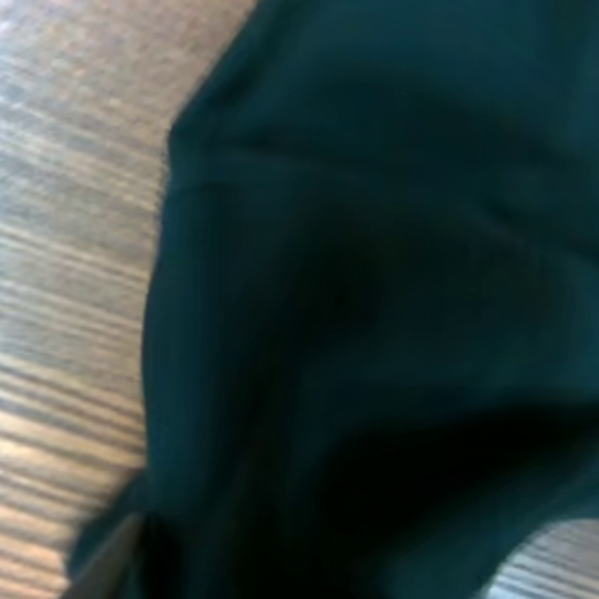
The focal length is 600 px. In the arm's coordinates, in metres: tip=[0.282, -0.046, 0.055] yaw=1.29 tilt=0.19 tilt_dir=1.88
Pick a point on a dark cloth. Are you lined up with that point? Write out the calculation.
Dark cloth: pixel (478, 348)
Spot straight below the gripper: (187, 378)
Gap right in the image ≈ 0.082 m
Gap up in the image ≈ 0.003 m
Image right, in the arm's axes = (cos(yaw), sin(yaw)) = (cos(1.29), sin(1.29)) = (0.277, 0.961)
Image up, in the arm's axes = (-sin(yaw), cos(yaw)) = (-0.961, 0.277)
Move = gap right · image right + gap up · image up = 0.082 · (0.277, 0.961) + 0.003 · (-0.961, 0.277) = (0.020, 0.080) m
New position = tip + move = (0.282, -0.046) + (0.020, 0.080) = (0.302, 0.034) m
Distance to move = √(0.020² + 0.080²) = 0.082 m
Lined up (within 0.02 m)? 0.082 ≥ 0.02, so no
